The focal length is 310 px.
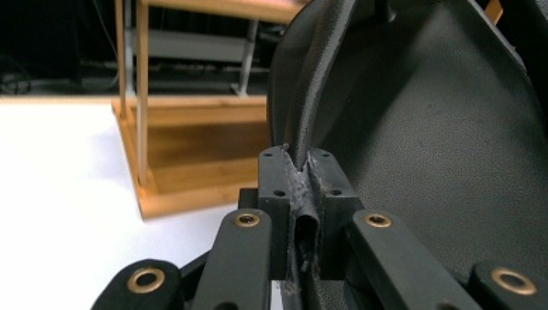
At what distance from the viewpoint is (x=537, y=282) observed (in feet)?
0.18

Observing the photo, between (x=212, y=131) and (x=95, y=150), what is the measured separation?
0.474 ft

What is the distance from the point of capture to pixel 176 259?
24.9 cm

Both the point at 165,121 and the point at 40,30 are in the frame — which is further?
the point at 40,30

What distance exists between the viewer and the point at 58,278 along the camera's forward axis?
0.703 feet

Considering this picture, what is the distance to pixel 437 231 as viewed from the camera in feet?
0.48

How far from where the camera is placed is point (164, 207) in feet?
0.93

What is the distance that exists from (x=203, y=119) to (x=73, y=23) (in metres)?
1.38

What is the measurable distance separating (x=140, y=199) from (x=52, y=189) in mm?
82

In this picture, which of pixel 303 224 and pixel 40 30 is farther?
pixel 40 30

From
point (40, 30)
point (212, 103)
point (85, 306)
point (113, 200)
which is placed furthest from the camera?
point (40, 30)

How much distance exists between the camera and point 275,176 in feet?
0.29

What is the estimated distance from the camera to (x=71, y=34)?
1.42 metres

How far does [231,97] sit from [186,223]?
303 millimetres

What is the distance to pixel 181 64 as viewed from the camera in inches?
90.22

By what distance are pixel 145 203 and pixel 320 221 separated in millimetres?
242

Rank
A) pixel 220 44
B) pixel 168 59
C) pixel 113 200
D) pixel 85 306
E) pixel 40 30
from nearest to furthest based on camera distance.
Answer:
pixel 85 306, pixel 113 200, pixel 40 30, pixel 220 44, pixel 168 59

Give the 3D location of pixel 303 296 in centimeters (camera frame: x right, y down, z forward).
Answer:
(0.8, 3.8, 8.2)

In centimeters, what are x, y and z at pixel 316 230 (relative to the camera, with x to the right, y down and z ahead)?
(1.1, 2.0, 8.1)

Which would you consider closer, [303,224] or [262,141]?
[303,224]

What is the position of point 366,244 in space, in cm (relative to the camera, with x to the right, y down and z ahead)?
(2.0, 1.9, 6.5)

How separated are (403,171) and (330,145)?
4.1 cm

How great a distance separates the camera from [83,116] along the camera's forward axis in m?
0.39
